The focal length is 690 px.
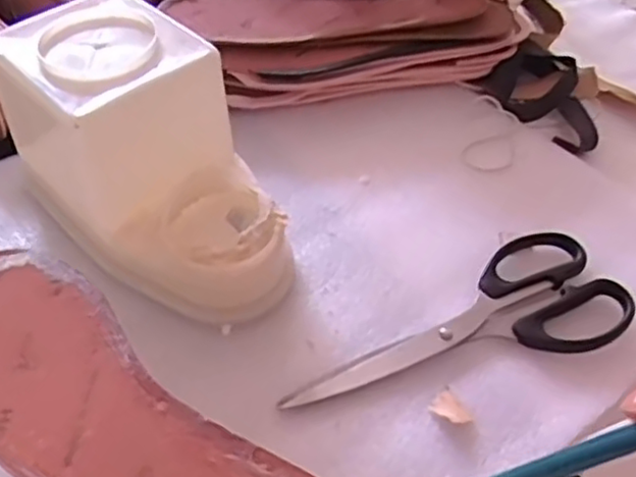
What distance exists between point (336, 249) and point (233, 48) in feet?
0.563

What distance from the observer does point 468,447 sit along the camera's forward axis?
0.340m

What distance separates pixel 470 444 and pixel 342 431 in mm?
62

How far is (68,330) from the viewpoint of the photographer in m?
0.282

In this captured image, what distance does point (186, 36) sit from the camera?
15.35 inches

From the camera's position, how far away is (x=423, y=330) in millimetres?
387

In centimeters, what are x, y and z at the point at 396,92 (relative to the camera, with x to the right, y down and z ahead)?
(6.1, -11.3, 52.7)

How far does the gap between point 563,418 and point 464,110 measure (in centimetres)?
25.3

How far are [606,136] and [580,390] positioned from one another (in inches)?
8.99

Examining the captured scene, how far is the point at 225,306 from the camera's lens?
1.246 feet

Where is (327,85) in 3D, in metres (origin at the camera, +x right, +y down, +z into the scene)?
(0.007, -0.115, 0.514)

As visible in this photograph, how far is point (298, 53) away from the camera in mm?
501

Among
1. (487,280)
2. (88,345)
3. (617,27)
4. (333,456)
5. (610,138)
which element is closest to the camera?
(88,345)

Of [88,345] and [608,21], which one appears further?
[608,21]

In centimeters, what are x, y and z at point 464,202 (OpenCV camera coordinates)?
(9.6, -2.4, 45.5)

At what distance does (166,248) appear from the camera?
37.0 cm

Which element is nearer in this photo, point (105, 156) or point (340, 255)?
point (105, 156)

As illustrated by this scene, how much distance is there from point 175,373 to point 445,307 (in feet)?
0.509

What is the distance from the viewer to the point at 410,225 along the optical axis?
43.9 centimetres

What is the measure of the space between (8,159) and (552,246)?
368mm

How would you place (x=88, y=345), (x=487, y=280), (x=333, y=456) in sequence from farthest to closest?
(x=487, y=280)
(x=333, y=456)
(x=88, y=345)

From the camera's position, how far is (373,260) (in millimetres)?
420
